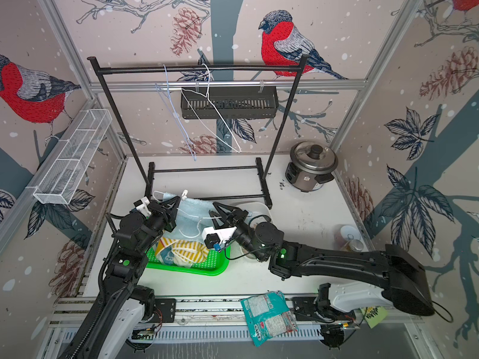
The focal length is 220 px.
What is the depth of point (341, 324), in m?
0.72
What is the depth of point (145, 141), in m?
1.22
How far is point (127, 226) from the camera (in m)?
0.54
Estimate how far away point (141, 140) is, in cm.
121.7
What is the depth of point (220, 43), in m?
0.85
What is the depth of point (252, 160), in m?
1.22
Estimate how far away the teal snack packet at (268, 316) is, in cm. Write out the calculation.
Edges: (247, 323), (289, 308)
True size ≈ 14.8 cm
Size in pixels = sqrt((289 - 247)^2 + (323 - 308)^2) = 45 px
Depth = focal length * true size / size in pixels = 220 * 14.8 / 45 = 72.4 cm
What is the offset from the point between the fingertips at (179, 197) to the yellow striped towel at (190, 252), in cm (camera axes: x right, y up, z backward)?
2.6, -21.7, -9.1
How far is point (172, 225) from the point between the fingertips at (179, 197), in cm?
9.7
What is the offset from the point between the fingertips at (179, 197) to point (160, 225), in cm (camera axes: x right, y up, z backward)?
-4.0, -7.0, 9.0
